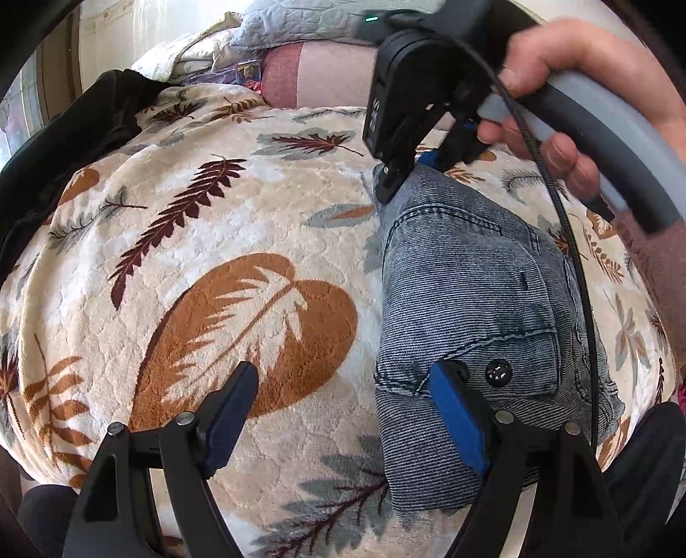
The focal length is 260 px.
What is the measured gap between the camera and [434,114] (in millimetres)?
122

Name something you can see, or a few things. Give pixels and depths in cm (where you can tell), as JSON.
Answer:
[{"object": "black cable", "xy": [576, 265]}, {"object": "black button", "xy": [497, 371], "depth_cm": 10.7}, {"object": "pink bolster", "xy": [325, 72], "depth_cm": 44.1}, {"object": "black garment", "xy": [51, 150]}, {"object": "leaf-print blanket", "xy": [214, 214], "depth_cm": 21.3}]

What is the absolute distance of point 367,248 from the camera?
0.212 metres

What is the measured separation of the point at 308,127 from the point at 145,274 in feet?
1.131

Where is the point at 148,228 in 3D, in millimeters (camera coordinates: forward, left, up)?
(191, 180, 61)

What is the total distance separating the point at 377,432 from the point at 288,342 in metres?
0.072

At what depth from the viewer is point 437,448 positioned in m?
0.091

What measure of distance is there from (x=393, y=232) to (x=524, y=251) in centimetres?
8.7

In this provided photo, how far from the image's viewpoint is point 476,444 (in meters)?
0.063

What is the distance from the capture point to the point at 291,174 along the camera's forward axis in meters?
0.265

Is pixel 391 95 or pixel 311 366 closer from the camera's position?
pixel 391 95

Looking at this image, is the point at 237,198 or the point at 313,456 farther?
the point at 237,198

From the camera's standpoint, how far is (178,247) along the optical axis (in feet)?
0.604

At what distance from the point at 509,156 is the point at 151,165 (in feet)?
2.349

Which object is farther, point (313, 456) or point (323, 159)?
point (323, 159)

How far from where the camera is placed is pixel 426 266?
0.135 metres

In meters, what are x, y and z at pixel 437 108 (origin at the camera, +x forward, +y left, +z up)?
(0.117, -0.055, 0.107)

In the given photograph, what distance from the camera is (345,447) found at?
0.395ft
